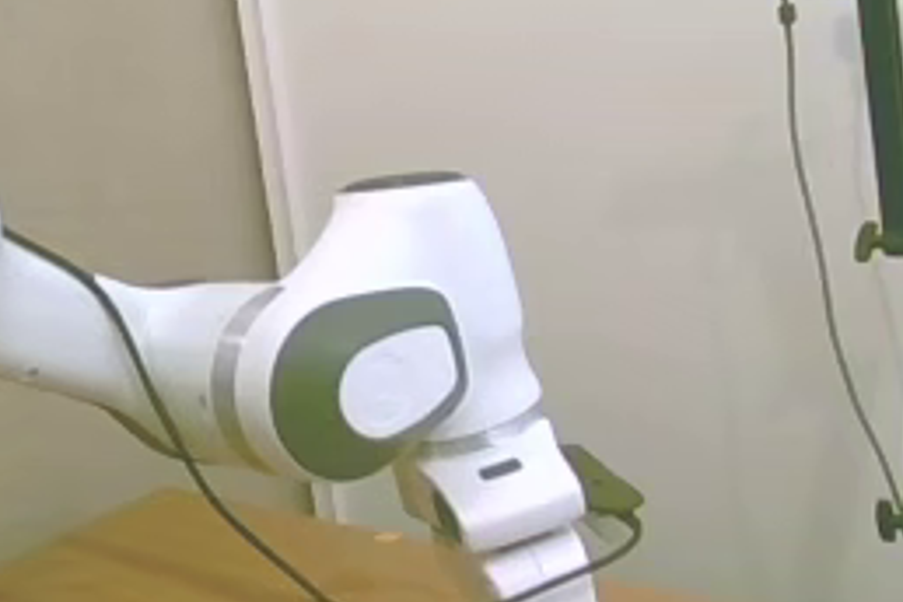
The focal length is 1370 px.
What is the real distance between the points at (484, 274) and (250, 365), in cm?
13.0
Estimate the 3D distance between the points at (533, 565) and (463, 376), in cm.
9.7
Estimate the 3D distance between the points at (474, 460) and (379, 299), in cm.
10.9
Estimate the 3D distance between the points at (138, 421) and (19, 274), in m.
0.111
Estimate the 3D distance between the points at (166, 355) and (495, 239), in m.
0.174
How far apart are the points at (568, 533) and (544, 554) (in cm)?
1.7
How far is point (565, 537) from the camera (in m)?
0.664
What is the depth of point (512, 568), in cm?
65.6
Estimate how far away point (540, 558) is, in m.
0.658
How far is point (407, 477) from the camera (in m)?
0.713
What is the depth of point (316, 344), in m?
0.610
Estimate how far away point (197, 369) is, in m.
0.659
